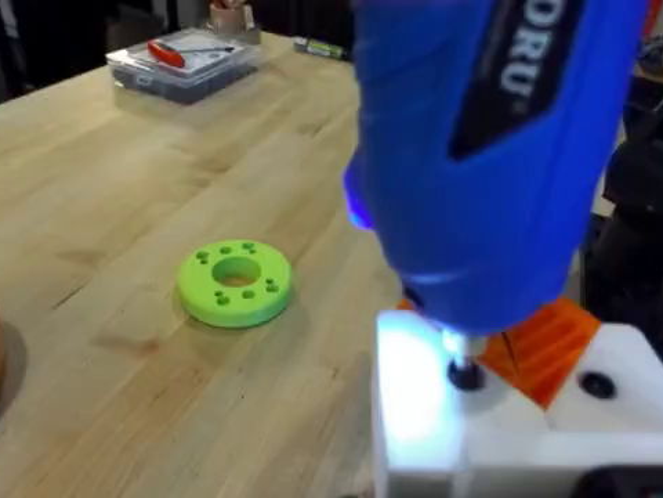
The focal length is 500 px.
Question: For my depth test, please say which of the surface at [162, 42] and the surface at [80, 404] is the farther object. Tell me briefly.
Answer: That would be the surface at [162, 42].

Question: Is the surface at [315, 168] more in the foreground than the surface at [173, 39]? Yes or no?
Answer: Yes

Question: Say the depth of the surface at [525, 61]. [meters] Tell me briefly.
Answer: Depth: 0.067 m.

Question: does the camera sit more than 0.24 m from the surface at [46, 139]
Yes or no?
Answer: Yes

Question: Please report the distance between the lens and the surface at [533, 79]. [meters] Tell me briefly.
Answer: Close to 0.068 m.

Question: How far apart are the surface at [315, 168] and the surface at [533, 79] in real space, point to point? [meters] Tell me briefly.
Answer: Approximately 0.522 m.

